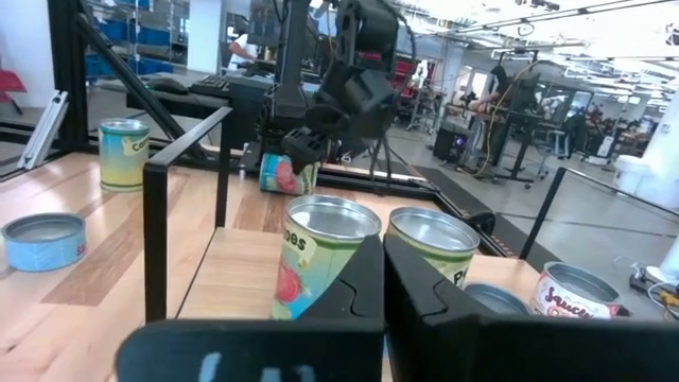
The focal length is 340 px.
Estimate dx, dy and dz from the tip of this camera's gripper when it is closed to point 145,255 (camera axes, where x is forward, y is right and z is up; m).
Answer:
(0.072, -0.116, -0.015)

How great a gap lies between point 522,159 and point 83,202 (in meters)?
4.580

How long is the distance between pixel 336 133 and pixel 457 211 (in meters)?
0.323

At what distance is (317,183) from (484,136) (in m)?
4.157

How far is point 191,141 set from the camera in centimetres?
21.4

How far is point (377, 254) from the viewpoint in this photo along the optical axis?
88 mm

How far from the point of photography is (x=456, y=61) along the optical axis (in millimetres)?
4503

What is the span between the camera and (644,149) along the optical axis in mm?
3907

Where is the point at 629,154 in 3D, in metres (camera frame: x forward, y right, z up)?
(4.013, 3.358, 0.451)

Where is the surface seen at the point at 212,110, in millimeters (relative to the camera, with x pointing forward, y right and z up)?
(1066, -411, 254)

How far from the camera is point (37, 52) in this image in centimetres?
317.6

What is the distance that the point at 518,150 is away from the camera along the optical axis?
172.82 inches

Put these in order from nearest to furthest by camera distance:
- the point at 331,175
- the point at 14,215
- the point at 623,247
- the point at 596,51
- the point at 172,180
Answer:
1. the point at 14,215
2. the point at 172,180
3. the point at 331,175
4. the point at 623,247
5. the point at 596,51

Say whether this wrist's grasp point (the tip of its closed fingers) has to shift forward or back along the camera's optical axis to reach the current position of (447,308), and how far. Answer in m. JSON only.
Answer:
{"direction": "back", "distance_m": 0.047}

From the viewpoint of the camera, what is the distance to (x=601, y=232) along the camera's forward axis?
11.090ft

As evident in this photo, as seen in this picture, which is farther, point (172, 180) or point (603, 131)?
point (603, 131)

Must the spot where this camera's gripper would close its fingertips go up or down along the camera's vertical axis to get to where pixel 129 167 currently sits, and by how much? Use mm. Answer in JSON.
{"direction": "up", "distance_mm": 58}

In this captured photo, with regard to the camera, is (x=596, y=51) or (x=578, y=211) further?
(x=596, y=51)

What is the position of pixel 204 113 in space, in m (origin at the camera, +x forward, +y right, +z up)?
(1.062, -0.436, 0.247)

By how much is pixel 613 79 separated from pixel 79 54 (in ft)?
16.845

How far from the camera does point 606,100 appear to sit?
4113 mm

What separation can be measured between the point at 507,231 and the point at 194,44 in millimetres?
3883

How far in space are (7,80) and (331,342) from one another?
4497 millimetres

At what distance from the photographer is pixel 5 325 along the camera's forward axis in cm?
27.7

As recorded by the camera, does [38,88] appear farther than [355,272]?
Yes

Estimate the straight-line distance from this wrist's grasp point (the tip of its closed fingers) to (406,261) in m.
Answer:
0.026

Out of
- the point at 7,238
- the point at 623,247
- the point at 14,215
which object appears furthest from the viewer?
the point at 623,247
